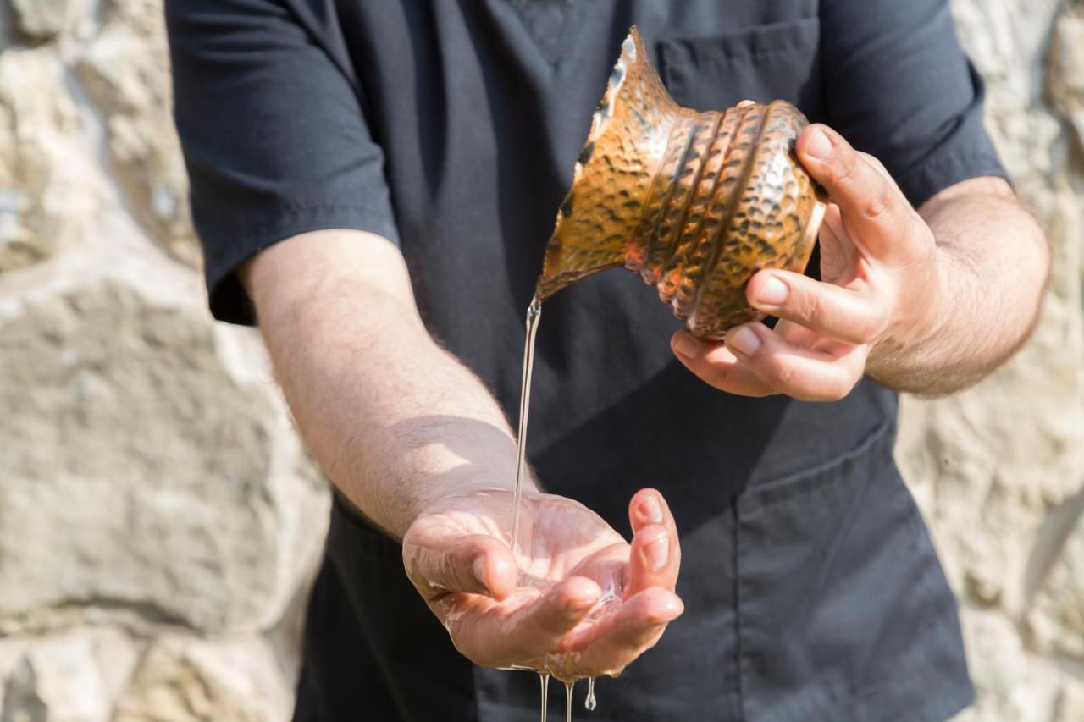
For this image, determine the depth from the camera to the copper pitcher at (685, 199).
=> 0.86m
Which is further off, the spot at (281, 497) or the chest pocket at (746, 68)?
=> the spot at (281, 497)
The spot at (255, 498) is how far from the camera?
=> 1.46m
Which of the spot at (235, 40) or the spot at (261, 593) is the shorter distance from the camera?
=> the spot at (235, 40)
